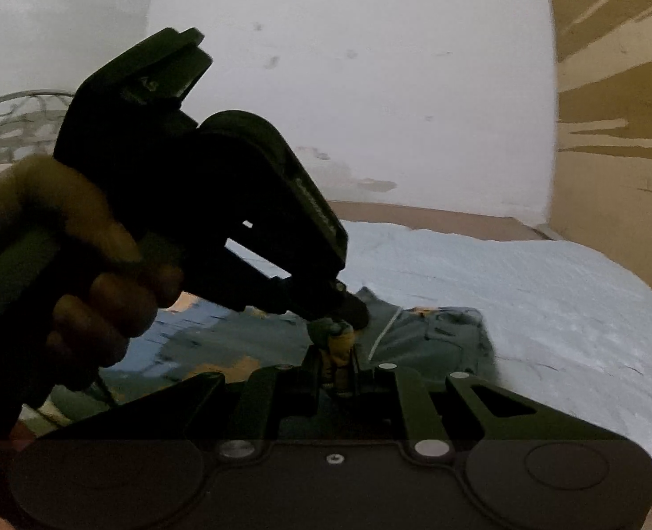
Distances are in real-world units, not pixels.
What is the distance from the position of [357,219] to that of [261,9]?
4.278 feet

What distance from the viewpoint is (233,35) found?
1.449 metres

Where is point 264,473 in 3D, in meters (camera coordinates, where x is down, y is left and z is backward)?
(0.035, 0.011, -0.048)

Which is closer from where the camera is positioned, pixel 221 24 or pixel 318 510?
pixel 318 510

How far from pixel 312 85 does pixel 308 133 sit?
245 mm

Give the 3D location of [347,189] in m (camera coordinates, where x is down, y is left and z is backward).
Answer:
(-0.359, -0.104, -1.558)

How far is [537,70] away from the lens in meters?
1.106

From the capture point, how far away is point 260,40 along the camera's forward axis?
1.427 metres

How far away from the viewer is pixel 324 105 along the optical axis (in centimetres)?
146.1

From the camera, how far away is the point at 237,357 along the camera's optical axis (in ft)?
0.773

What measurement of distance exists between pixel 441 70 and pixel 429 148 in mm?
380

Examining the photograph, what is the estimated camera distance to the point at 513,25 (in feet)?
3.502

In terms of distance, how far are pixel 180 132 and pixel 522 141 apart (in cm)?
155.0

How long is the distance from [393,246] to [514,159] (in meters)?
1.106

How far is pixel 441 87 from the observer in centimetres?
128.2

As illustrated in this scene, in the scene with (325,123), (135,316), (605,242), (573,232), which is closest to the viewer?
(135,316)

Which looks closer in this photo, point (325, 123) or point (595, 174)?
point (595, 174)

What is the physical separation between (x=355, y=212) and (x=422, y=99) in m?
0.642

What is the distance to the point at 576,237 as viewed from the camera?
3.171 ft

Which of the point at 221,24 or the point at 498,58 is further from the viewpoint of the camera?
the point at 221,24

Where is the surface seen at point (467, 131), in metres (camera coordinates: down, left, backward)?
(-0.600, -0.626, -1.311)

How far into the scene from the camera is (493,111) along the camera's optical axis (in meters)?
1.243

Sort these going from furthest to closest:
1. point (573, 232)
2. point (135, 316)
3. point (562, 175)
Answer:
point (562, 175) > point (573, 232) > point (135, 316)
